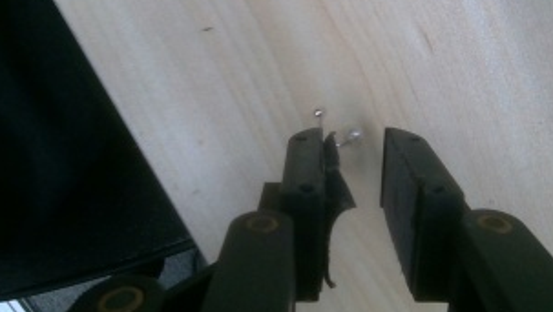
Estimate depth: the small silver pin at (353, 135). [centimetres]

11.9cm

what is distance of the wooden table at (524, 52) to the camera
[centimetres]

10.5cm

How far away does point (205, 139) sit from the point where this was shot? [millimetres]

126mm

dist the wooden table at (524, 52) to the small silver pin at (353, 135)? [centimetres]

5.5cm

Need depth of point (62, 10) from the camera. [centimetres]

12.0cm

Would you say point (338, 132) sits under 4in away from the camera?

no

